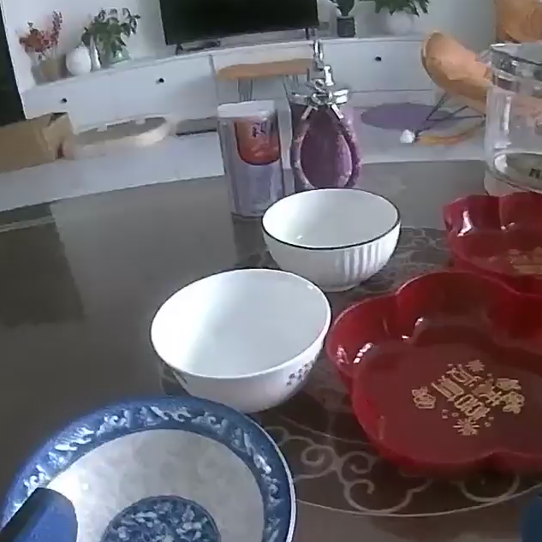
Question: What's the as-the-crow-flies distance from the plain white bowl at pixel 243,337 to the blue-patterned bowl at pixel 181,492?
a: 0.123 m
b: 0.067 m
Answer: a

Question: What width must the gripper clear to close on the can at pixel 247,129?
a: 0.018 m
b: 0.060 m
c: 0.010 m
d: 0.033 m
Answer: b

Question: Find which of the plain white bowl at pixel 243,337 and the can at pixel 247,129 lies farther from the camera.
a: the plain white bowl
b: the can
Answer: b

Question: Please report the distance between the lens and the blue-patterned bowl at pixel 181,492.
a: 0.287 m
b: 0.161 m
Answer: a

